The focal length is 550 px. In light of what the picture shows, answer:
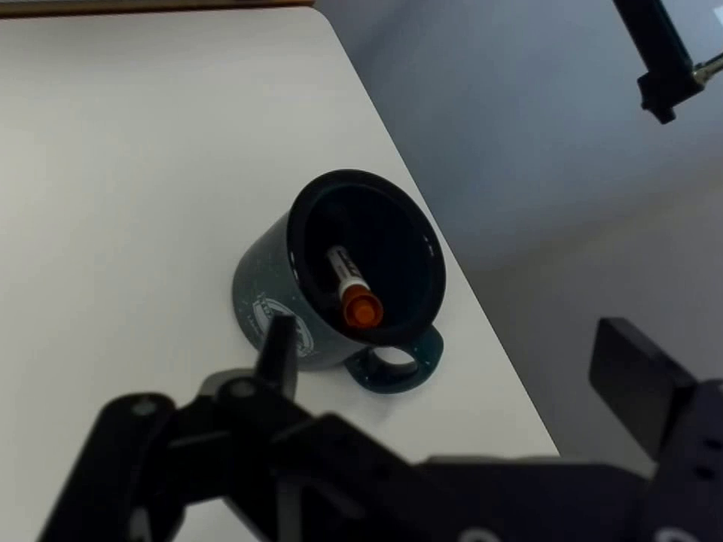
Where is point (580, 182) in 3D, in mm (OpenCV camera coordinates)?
(397, -161, 1023)

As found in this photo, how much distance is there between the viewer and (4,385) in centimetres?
26.4

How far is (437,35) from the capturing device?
3.690 feet

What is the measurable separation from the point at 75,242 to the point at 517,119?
36.58 inches

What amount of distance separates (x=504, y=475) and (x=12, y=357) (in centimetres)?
26.5

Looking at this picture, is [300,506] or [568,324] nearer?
[300,506]

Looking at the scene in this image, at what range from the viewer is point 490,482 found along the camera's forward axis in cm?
9.1

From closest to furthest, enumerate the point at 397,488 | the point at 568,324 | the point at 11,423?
the point at 397,488 → the point at 11,423 → the point at 568,324

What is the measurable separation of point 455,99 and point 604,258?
16.92 inches

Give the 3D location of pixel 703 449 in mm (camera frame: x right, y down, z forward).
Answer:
(56, 29, 92)

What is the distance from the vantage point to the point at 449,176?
121.4cm

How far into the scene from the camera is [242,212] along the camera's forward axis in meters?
0.371

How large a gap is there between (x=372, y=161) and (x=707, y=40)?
66.5cm

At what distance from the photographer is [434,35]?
3.698ft

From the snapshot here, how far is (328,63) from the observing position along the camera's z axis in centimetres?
46.7

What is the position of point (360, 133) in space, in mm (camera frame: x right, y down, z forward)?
(-1, -115, 461)

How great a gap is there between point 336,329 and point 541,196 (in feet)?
2.955

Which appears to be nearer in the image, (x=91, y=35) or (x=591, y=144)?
(x=91, y=35)

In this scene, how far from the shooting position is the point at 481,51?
3.510ft

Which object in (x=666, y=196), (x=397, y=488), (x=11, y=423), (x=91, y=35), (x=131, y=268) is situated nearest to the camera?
(x=397, y=488)

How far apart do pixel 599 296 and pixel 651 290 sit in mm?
94

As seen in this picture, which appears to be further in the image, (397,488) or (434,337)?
(434,337)

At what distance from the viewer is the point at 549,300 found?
3.758 feet
